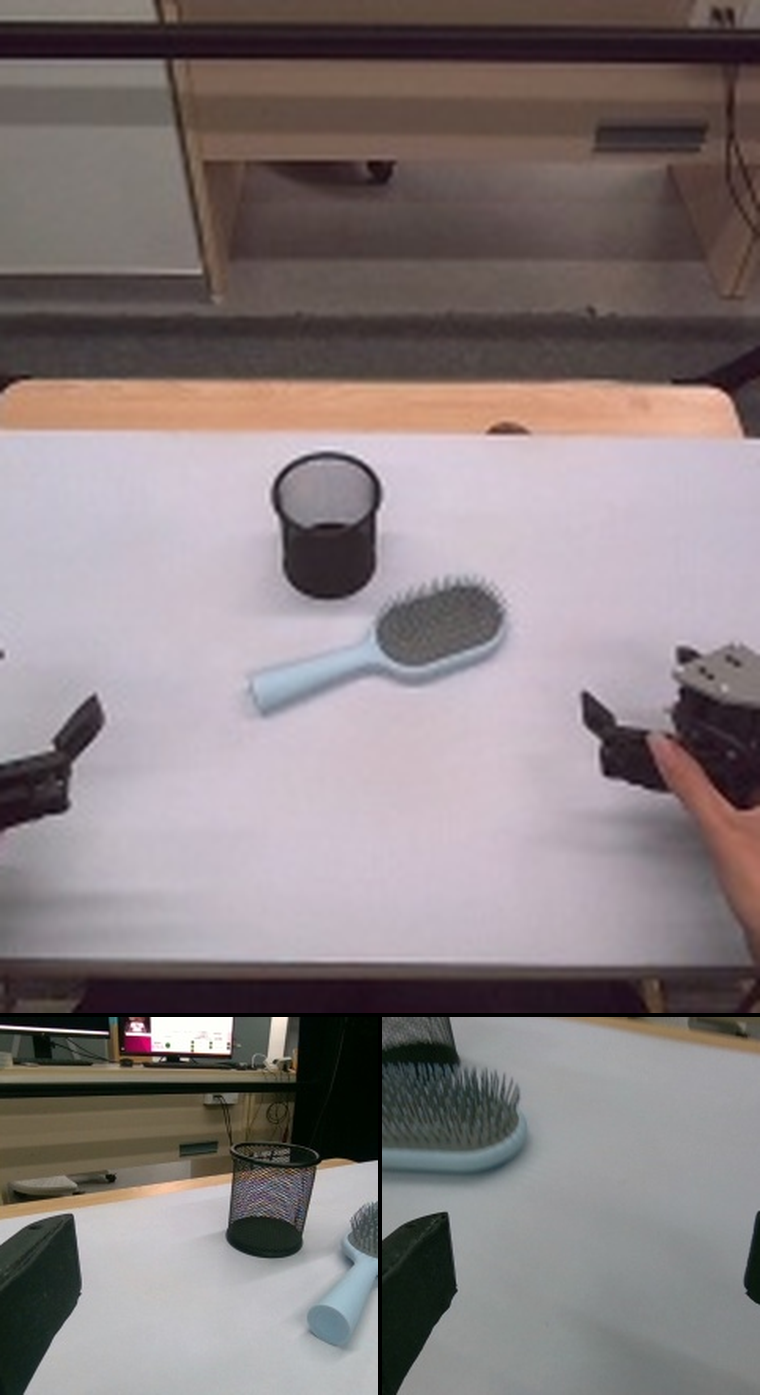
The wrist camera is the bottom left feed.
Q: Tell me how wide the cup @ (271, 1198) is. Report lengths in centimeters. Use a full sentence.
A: The real width of the cup @ (271, 1198) is roughly 7.7 centimeters.
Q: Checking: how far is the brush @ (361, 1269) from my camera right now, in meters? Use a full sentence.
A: The brush @ (361, 1269) appears at a camera distance of 0.286 meters.
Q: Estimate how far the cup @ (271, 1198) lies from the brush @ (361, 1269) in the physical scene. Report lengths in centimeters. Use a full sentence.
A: The vector from the brush @ (361, 1269) to the cup @ (271, 1198) has a length of 9.8 centimeters.
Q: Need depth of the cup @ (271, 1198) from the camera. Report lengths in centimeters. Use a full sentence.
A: The distance from the camera to the cup @ (271, 1198) is 32.2 centimeters.
